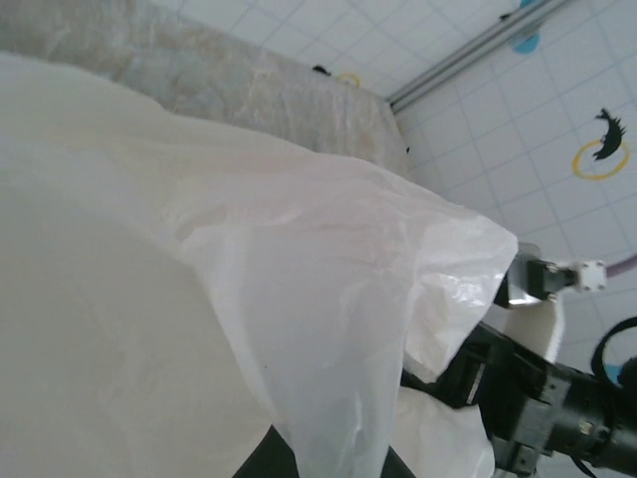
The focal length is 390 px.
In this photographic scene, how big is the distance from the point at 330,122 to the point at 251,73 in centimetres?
15.8

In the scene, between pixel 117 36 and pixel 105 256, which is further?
pixel 117 36

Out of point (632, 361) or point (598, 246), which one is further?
point (598, 246)

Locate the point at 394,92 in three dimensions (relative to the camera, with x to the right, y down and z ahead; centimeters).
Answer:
(17.1, -32.8, 85.8)

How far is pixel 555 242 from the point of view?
704mm

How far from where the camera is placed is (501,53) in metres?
0.75

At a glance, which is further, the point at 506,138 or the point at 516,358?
the point at 506,138

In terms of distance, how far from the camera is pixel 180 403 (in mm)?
239

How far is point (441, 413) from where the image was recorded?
0.719 ft

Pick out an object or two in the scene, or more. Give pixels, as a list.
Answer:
- film [299, 299]

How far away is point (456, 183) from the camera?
820 millimetres

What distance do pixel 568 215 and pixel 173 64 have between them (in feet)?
2.22

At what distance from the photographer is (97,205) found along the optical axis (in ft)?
0.83

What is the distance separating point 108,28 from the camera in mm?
392

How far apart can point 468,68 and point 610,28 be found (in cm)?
22.9

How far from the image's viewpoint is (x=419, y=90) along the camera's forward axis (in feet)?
2.73

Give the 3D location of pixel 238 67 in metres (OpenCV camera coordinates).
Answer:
(-0.105, -0.231, 0.517)

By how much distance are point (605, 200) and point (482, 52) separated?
13.88 inches
